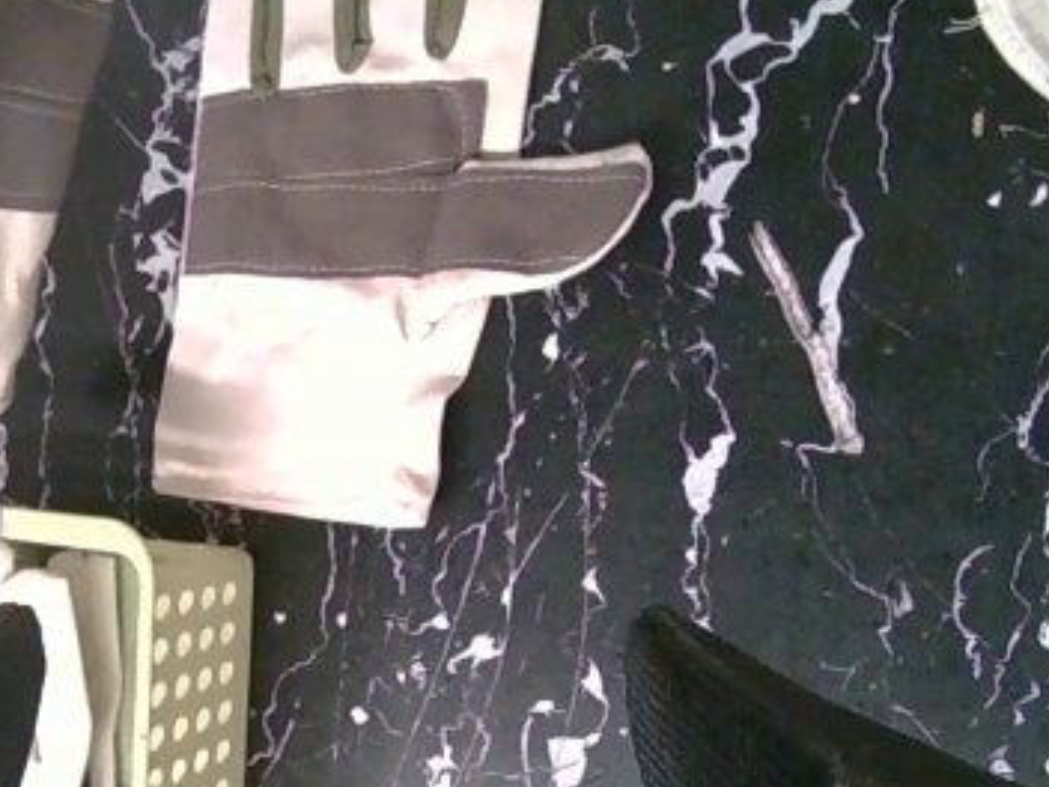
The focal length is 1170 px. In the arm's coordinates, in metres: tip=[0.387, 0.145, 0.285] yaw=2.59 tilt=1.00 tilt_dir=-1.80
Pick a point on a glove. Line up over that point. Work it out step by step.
Glove: at (368, 207)
Going straight down, the gripper lands at: (702, 579)
Gap right in the image ≈ -0.114 m
Gap up in the image ≈ 0.134 m
Image right, in the arm's axes = (cos(yaw), sin(yaw)) = (cos(2.59), sin(2.59)) = (-0.852, 0.524)
Image up, in the arm's axes = (-sin(yaw), cos(yaw)) = (-0.524, -0.852)
Move = gap right × image right + gap up × image up = -0.114 × (-0.852, 0.524) + 0.134 × (-0.524, -0.852) = (0.027, -0.174) m
New position = tip + move = (0.387, 0.145) + (0.027, -0.174) = (0.414, -0.029) m
Distance to move = √(0.027² + (-0.174)²) = 0.176 m
Lined up before moving (within 0.02 m)? 0.176 ≥ 0.02, so no
